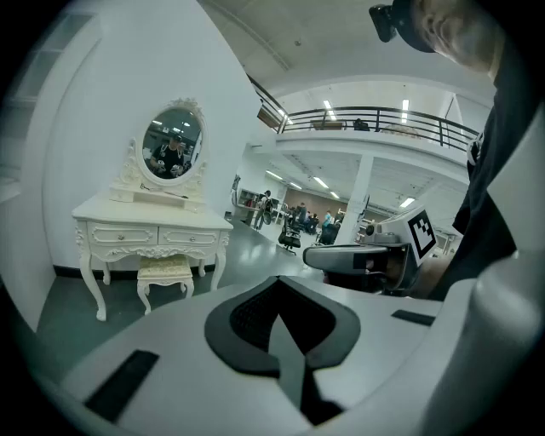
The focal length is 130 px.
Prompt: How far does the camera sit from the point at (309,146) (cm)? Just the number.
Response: 262.0

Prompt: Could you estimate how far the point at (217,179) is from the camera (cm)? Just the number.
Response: 110.5

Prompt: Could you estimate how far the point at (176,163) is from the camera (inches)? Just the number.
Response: 32.3

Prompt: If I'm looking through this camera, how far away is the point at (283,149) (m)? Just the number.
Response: 3.180

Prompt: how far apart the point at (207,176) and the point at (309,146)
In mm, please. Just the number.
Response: 2428

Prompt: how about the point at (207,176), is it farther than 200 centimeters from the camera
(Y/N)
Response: N

